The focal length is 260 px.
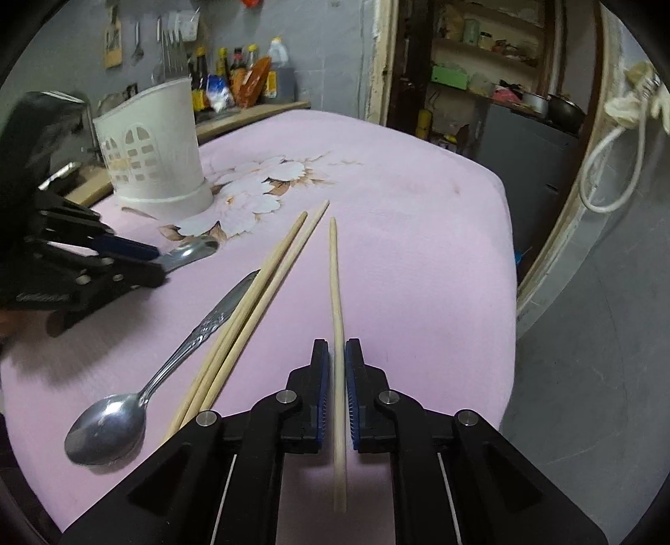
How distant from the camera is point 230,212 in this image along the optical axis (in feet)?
0.704

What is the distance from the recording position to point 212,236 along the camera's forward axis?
0.194 m

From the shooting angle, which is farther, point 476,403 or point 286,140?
point 286,140

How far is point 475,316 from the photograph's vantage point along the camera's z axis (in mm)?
142

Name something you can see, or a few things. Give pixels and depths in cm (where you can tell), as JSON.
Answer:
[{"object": "grey floor", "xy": [586, 377]}, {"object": "white cable", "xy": [640, 150]}, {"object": "single wooden chopstick", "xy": [336, 294], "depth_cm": 15.2}]

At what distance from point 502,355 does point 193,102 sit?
1.042 meters

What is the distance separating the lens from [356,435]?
0.224 ft

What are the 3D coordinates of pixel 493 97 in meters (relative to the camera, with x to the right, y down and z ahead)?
(1.004, -1.139, 1.061)

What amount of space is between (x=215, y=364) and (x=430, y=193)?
249mm

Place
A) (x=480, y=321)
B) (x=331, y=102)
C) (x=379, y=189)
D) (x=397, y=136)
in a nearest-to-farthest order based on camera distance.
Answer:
(x=480, y=321), (x=379, y=189), (x=397, y=136), (x=331, y=102)

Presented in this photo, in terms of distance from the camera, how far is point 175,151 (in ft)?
0.564

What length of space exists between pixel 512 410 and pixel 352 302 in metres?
0.946

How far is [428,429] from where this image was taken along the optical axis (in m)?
0.063

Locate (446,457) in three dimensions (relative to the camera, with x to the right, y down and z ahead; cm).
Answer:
(3.5, 5.5, 6.0)

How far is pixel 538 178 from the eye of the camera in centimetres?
77.5

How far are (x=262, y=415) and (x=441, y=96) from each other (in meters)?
2.113

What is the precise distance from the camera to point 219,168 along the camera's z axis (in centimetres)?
29.3

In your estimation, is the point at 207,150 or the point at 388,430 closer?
the point at 388,430
